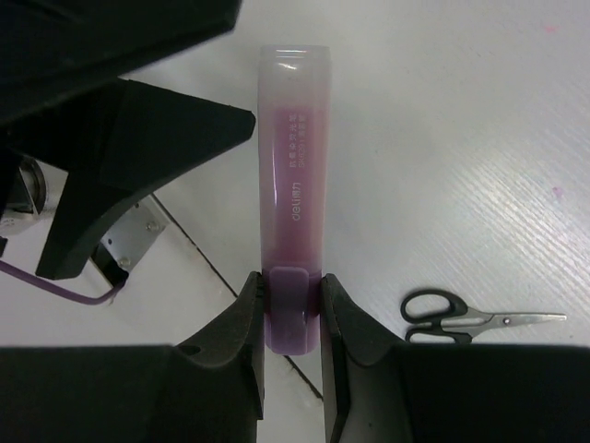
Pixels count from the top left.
**Question:** Which of the two, the lilac bar @ x=293, y=185 or the scissors @ x=479, y=320, is further from the camera?
**Answer:** The scissors

**Question:** does the spot at pixel x=268, y=251 sit closer to the lens than the spot at pixel x=466, y=134 does
Reply YES or NO.
**Answer:** YES

**Question:** What's the camera's distance to the spot at pixel x=339, y=360? Round it.
**Answer:** 3 inches

**Question:** How far do you reckon the scissors @ x=479, y=320 is from the lilac bar @ x=293, y=185? Round it.
**Answer:** 9 inches

**Question:** In this image, which is closer: the spot at pixel x=194, y=389 or the spot at pixel x=241, y=149?
**Answer:** The spot at pixel x=194, y=389

**Question:** depth of the spot at pixel x=391, y=194
Round it.
**Answer:** 12 inches

**Question:** Camera distance of the spot at pixel x=493, y=114? Round it.
**Answer:** 10 inches

**Question:** How far is the spot at pixel x=241, y=149 away from the spot at pixel x=466, y=134? Round it.
**Answer:** 8 inches

